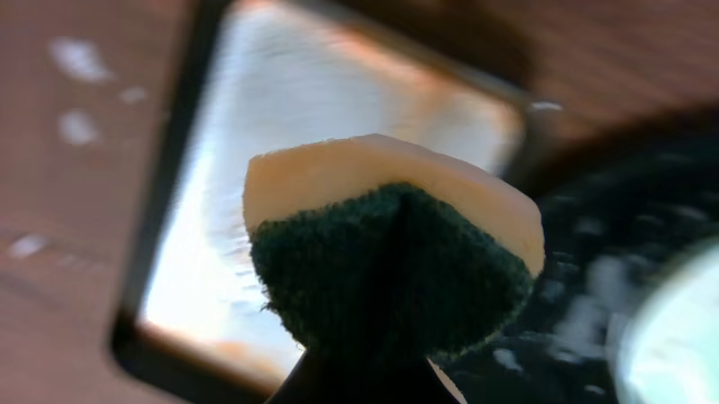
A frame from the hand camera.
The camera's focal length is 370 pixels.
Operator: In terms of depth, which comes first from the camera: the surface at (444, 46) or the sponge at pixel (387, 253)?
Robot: the sponge at pixel (387, 253)
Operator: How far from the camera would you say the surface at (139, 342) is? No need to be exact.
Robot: 11 in
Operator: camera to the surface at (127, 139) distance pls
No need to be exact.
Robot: 10 in
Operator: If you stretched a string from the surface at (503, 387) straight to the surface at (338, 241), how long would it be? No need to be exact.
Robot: 10 in
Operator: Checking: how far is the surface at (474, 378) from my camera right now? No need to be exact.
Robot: 10 in
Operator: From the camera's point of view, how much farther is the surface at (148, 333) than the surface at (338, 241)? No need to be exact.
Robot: 8 in
